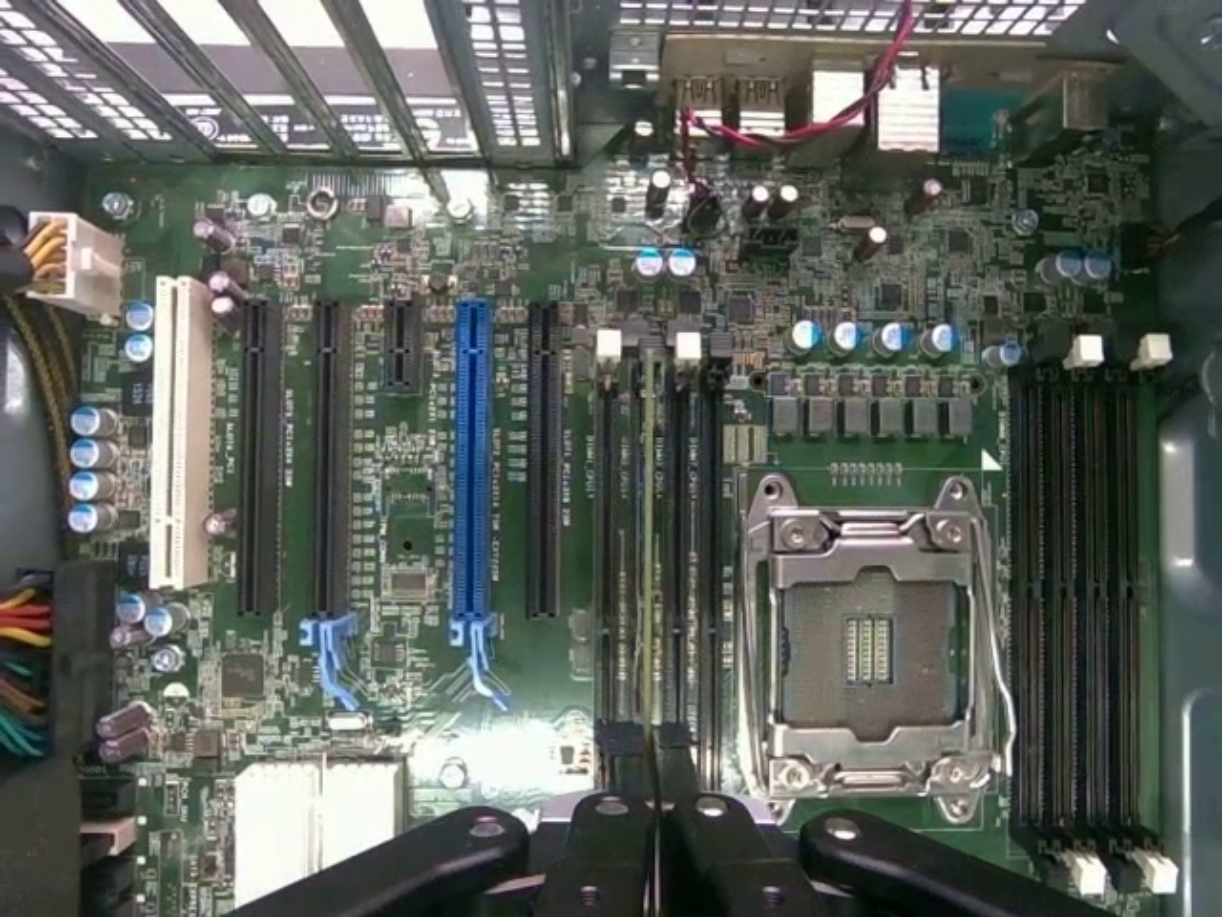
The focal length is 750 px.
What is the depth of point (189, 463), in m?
0.210
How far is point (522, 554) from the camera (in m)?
0.223
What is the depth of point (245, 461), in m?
0.216
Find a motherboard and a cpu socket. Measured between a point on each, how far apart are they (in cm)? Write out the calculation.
Motherboard: at (739, 453), depth: about 22.6 cm
Cpu socket: at (871, 682), depth: about 22.2 cm
Gap in the image plane: about 7.8 cm
Depth gap = 22.6 - 22.2 = 0.4 cm
Total distance = sqrt(gap in the image plane^2 + depth gap^2) = sqrt(7.8^2 + 0.4^2) = 7.8 cm
